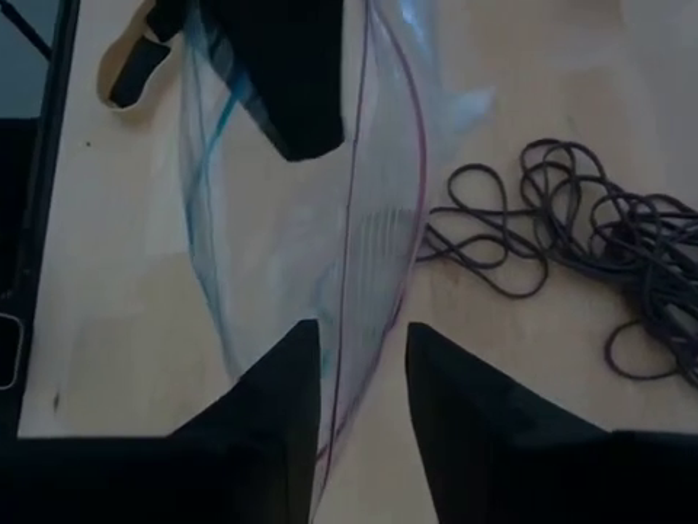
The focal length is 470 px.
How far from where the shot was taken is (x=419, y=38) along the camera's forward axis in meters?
0.306

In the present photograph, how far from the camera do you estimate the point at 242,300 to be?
26.7cm

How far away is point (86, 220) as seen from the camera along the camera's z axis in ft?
0.987

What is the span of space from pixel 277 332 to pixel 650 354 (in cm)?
18.4

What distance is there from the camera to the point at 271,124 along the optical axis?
105mm

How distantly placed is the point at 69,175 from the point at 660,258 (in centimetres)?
35.7

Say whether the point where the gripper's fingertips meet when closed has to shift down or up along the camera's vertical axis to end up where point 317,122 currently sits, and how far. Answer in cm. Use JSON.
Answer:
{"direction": "up", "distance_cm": 5.1}

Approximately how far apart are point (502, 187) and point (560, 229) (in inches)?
1.48

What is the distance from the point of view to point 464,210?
10.44 inches

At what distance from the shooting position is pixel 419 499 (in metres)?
0.225

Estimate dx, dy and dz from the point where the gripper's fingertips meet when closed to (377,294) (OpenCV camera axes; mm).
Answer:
(13, -2, 147)

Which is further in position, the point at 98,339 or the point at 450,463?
the point at 98,339

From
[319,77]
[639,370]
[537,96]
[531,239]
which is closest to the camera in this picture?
[319,77]

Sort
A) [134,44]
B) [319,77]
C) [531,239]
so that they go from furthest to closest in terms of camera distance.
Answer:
[134,44]
[531,239]
[319,77]

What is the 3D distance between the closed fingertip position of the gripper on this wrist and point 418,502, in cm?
15.2

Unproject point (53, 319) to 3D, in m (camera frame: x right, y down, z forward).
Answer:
(-0.186, 0.036, 0.282)

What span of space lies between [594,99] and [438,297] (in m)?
0.145

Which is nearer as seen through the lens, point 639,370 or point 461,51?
point 639,370

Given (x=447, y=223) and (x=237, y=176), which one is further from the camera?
(x=237, y=176)

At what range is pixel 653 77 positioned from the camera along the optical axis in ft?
0.904

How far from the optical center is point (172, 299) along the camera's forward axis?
27.5 cm

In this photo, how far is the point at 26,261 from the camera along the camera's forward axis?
0.298 m

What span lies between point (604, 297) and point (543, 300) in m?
0.028

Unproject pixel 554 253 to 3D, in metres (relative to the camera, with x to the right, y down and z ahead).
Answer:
(0.105, -0.004, 0.251)

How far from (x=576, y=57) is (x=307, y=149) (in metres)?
0.247

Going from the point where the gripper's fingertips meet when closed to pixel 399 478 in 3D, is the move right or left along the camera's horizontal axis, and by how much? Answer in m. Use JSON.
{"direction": "right", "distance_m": 0.022}

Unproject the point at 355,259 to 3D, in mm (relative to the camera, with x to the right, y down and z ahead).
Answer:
(3, -1, 263)
